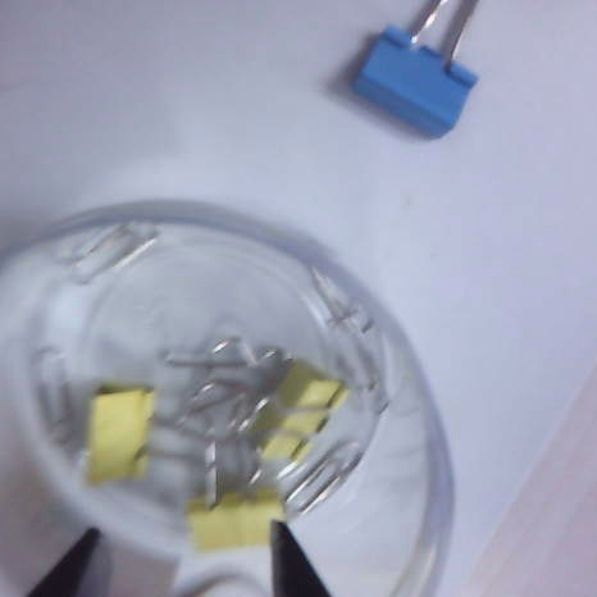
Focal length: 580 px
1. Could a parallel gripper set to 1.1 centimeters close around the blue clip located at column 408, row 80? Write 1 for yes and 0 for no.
0
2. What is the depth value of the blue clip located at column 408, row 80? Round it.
13 centimeters
